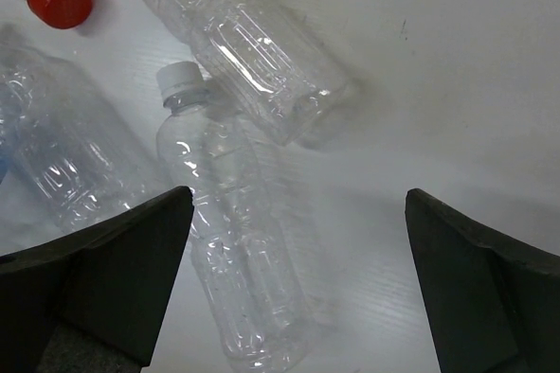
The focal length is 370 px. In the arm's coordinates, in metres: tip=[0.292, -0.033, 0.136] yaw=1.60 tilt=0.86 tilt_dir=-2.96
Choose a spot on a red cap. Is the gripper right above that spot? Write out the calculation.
Red cap: at (60, 0)
Going straight down, the gripper lands at: (335, 171)
Offset right in the picture ≈ -0.199 m
Offset up in the picture ≈ 0.125 m
Picture right, in the arm's axes = (cos(yaw), sin(yaw)) = (cos(1.60), sin(1.60)) = (-0.029, 1.000)
Picture up, in the arm's axes = (-sin(yaw), cos(yaw)) = (-1.000, -0.029)
Move = offset right * picture right + offset up * picture up = -0.199 * (-0.029, 1.000) + 0.125 * (-1.000, -0.029) = (-0.119, -0.203) m
New position = tip + move = (0.292, -0.033) + (-0.119, -0.203) = (0.173, -0.236) m
Length of the move = sqrt((-0.119)^2 + (-0.203)^2) = 0.235 m
Lined up (within 0.02 m)? 0.235 >= 0.02, so no
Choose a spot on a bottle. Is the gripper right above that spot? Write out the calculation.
Bottle: at (243, 265)
Going straight down, the gripper lands at: (335, 171)
Offset right in the picture ≈ -0.061 m
Offset up in the picture ≈ -0.064 m
Picture right, in the arm's axes = (cos(yaw), sin(yaw)) = (cos(1.60), sin(1.60)) = (-0.029, 1.000)
Picture up, in the arm's axes = (-sin(yaw), cos(yaw)) = (-1.000, -0.029)
Move = offset right * picture right + offset up * picture up = -0.061 * (-0.029, 1.000) + (-0.064) * (-1.000, -0.029) = (0.066, -0.059) m
New position = tip + move = (0.292, -0.033) + (0.066, -0.059) = (0.358, -0.092) m
Length of the move = sqrt(0.066^2 + (-0.059)^2) = 0.089 m
Lined up (within 0.02 m)? 0.089 >= 0.02, so no
